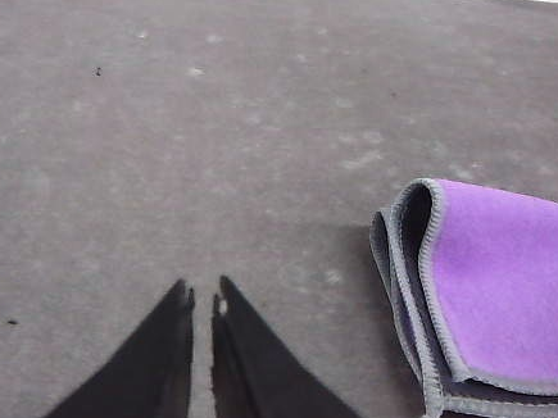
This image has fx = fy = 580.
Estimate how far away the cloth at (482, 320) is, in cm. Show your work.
Actual span: about 10.4 cm
Opposite edges: (482, 186), (482, 417)
Span in pixels = 417 - 186 = 231 px
Depth = focal length * actual span / span in pixels = 580 * 10.4 / 231 = 26.1 cm
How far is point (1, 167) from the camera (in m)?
0.346
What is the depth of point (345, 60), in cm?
52.6
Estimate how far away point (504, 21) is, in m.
0.659
